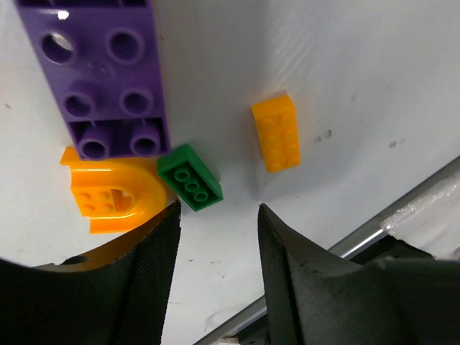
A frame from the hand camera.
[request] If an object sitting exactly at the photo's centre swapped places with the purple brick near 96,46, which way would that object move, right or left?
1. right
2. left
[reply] 2.
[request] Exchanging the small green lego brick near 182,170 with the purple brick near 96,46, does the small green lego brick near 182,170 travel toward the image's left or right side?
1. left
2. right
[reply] 1.
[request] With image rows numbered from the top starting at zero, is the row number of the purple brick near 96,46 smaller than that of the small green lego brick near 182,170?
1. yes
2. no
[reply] 1.
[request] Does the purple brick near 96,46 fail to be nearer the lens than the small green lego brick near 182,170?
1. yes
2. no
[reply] 2.
